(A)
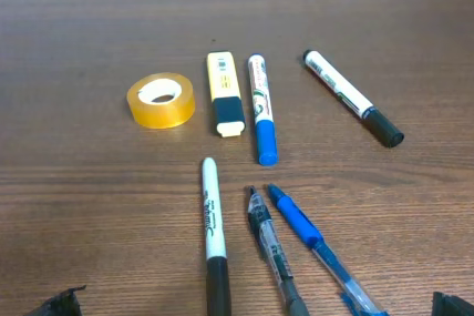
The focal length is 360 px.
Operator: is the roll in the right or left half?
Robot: Left.
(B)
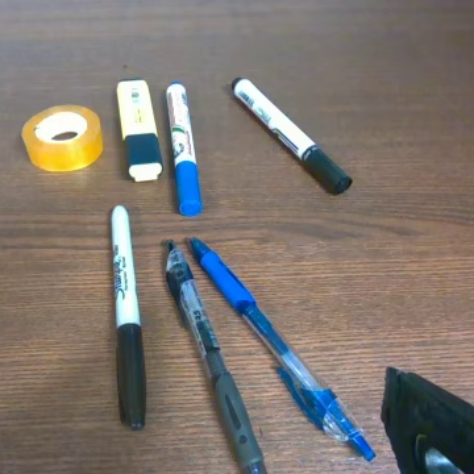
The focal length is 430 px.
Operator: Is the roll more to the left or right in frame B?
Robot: Left.
